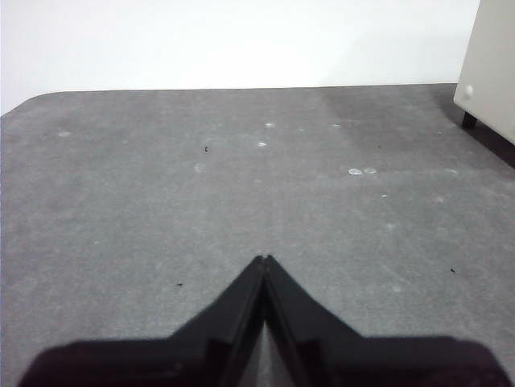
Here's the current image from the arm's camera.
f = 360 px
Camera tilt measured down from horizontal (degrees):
33
